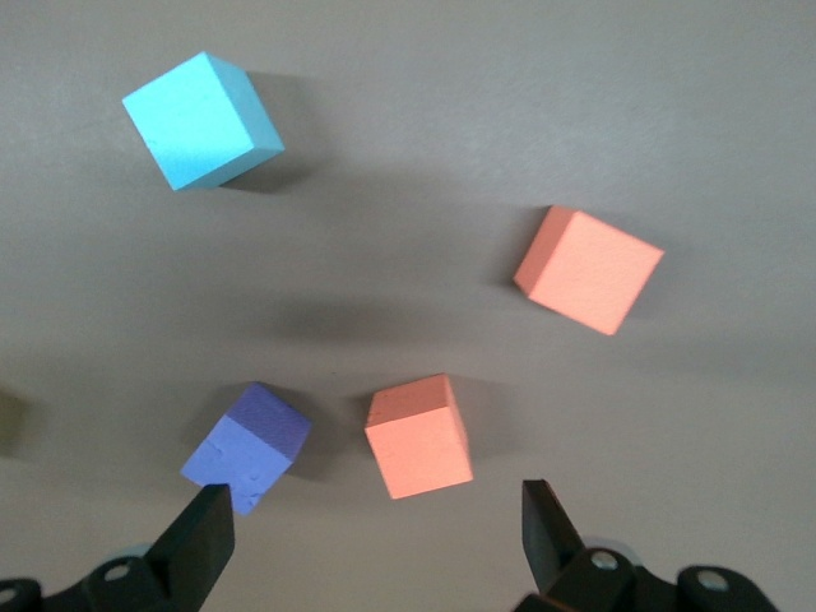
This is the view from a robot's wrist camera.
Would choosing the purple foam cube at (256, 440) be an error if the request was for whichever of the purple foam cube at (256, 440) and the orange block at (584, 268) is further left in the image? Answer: No
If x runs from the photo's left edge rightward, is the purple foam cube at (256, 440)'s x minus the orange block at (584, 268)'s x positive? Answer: No
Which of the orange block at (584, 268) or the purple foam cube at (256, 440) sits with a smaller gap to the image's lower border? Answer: The purple foam cube
